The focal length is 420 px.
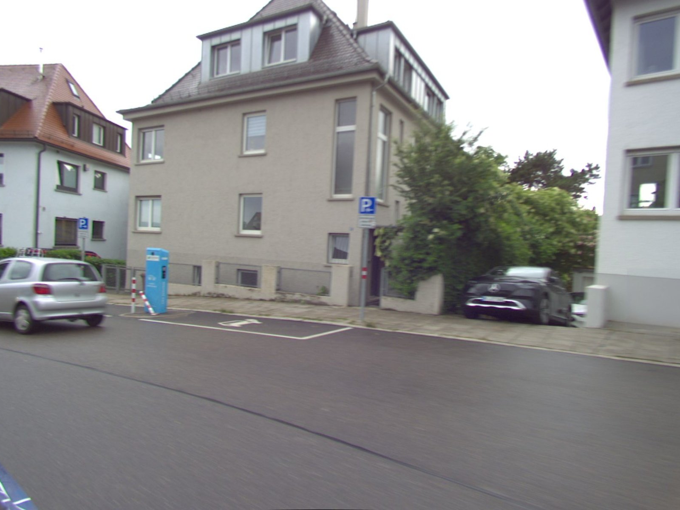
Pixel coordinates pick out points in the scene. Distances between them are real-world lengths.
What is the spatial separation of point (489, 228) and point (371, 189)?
4.15 meters

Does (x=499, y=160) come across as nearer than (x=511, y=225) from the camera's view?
Yes

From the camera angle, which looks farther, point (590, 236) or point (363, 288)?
point (590, 236)

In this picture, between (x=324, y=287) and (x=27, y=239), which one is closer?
(x=324, y=287)

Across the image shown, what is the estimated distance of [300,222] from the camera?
14.8 metres

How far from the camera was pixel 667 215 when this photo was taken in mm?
9500

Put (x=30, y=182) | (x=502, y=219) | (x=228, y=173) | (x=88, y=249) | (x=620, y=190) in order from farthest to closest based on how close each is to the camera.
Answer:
(x=88, y=249) > (x=30, y=182) > (x=228, y=173) > (x=502, y=219) > (x=620, y=190)

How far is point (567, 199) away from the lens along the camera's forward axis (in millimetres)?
18461

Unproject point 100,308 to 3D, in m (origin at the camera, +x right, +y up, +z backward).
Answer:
(-4.73, -1.03, -8.19)

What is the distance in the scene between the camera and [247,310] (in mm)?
12341

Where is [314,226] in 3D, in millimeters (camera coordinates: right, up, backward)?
(-884, 950, -14548)

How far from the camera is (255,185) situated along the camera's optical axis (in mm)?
15784

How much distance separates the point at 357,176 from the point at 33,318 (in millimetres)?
9483

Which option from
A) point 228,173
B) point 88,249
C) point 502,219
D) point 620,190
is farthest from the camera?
point 88,249

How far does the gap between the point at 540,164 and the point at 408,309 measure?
30.2 metres

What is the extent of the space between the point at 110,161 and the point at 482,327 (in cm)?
2574

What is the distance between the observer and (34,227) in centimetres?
2093

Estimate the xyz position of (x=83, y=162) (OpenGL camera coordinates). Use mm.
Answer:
(-14990, 5279, -24216)

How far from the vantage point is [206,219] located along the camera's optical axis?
1698cm

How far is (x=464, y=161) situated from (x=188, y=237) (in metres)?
11.3

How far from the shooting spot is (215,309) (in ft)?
40.5

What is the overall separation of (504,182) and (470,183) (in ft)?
6.73

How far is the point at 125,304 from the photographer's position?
8656 mm
